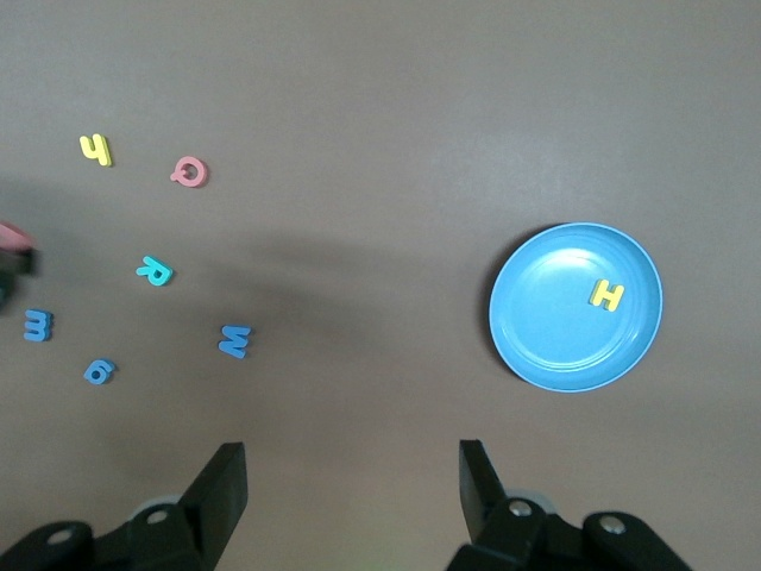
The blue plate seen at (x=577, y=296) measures 0.196 metres across.
